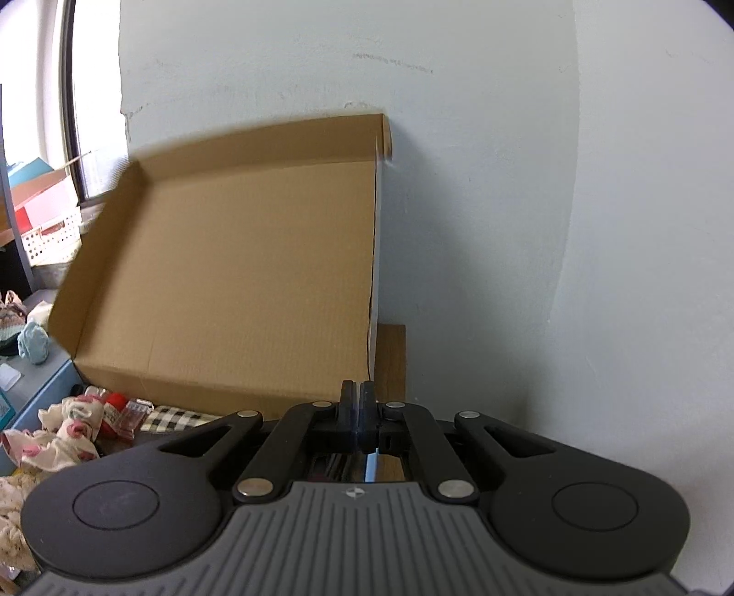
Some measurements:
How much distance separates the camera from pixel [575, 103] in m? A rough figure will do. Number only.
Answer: 0.24
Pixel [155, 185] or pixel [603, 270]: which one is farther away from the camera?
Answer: pixel [155, 185]
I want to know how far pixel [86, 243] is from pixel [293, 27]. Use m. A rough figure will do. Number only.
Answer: 0.33
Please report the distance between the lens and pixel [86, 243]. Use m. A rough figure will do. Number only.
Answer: 0.29
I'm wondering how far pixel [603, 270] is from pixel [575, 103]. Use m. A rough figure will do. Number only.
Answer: 0.17
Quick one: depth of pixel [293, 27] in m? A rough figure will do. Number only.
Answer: 0.25
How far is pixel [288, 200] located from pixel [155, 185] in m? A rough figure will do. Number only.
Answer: 0.21
